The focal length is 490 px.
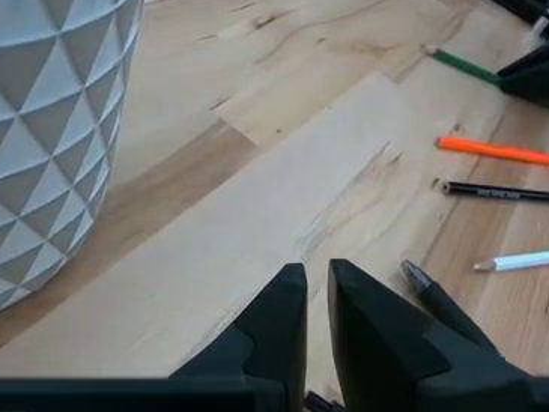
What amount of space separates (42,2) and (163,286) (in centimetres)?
12.1

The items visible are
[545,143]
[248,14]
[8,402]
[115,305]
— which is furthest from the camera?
[545,143]

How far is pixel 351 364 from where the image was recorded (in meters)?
0.09

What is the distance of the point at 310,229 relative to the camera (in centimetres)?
23.4

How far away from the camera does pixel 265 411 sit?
0.04m

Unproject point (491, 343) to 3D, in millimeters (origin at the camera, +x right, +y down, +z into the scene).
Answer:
(95, 60, 214)

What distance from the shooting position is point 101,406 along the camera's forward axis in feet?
0.12

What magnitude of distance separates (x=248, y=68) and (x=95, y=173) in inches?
6.99

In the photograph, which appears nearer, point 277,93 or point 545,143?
point 277,93

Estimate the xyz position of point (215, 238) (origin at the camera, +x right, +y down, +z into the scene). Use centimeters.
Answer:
(-2.5, 1.4, 21.0)

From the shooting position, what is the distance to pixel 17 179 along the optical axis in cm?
11.3

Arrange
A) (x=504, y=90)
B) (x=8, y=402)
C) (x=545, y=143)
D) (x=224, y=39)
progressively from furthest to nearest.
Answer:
1. (x=504, y=90)
2. (x=545, y=143)
3. (x=224, y=39)
4. (x=8, y=402)

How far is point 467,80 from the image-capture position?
16.14 inches

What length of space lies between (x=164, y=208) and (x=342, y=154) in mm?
116

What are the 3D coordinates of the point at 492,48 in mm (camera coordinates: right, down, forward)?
(216, -156, 479)

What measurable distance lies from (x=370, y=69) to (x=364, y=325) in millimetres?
313

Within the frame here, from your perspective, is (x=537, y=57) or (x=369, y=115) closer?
(x=369, y=115)

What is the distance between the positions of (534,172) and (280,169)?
0.21 metres

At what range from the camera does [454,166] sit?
12.42 inches

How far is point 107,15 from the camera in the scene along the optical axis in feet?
0.34

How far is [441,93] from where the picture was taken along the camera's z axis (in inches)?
14.81

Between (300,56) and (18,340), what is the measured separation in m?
0.25
